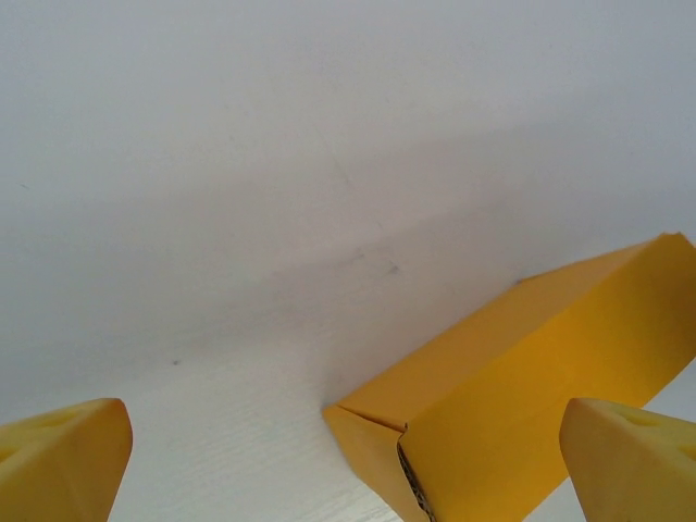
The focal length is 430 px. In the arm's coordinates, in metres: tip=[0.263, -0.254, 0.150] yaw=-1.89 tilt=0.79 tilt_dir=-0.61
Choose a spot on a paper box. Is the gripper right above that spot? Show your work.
Paper box: at (450, 434)
Going straight down, the gripper lands at: (280, 401)
Gap right in the picture: about 0.038 m
Gap up in the picture: about -0.006 m
Picture right, in the arm's axes = (cos(yaw), sin(yaw)) = (cos(-1.89), sin(-1.89)) = (-0.314, -0.949)
Picture up, in the arm's axes = (-sin(yaw), cos(yaw)) = (0.949, -0.314)
Move = gap right * picture right + gap up * picture up = 0.038 * (-0.314, -0.949) + (-0.006) * (0.949, -0.314) = (-0.018, -0.034) m
New position = tip + move = (0.263, -0.254) + (-0.018, -0.034) = (0.245, -0.288) m
Length of the move = sqrt((-0.018)^2 + (-0.034)^2) = 0.038 m
Lined up (within 0.02 m)? 0.038 >= 0.02, so no
